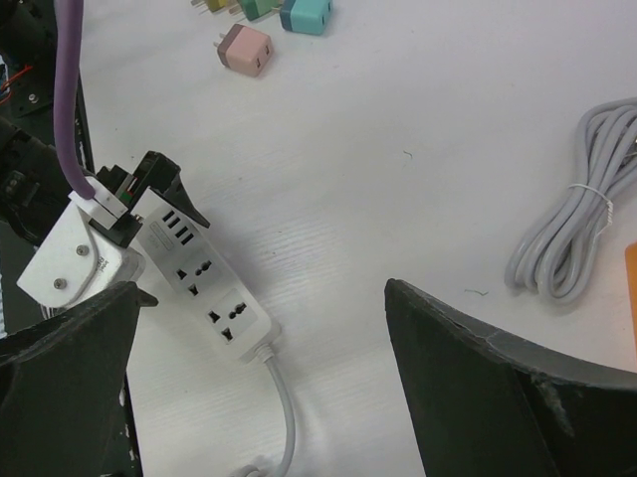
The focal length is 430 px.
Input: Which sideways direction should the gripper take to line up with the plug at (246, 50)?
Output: Left.
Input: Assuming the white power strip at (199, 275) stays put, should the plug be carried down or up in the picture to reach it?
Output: Down.
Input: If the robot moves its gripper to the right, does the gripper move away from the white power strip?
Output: Yes.
